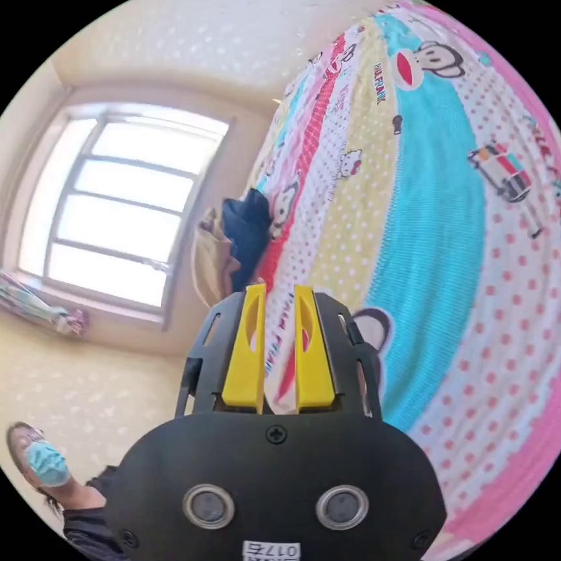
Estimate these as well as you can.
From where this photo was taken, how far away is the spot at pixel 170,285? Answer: Depth: 1.37 m.
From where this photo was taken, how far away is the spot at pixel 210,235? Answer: Depth: 0.45 m.
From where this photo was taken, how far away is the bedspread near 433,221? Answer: Depth: 0.15 m.
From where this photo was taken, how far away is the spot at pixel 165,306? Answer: Depth: 1.38 m.
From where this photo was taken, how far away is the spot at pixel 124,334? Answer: Depth: 1.21 m.
